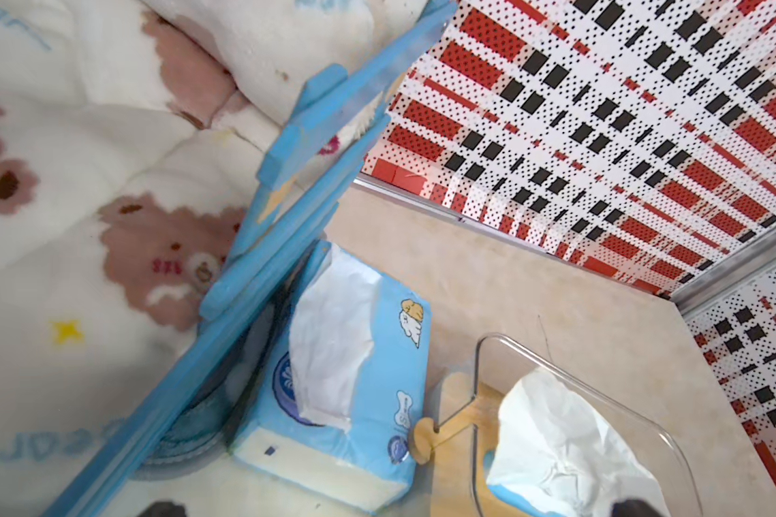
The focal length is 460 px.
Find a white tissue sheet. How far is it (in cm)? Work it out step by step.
Pixel: (565, 459)
Edges: (543, 512), (610, 426)
Size in the image = sqrt((610 - 543)^2 + (512 - 426)^2) = 109 px
True size: about 6.6 cm
Depth = focal length * true size / size in the image = 460 * 6.6 / 109 = 27.9 cm
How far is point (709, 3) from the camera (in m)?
0.433
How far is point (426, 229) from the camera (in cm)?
50.3
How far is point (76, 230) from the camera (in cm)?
19.8
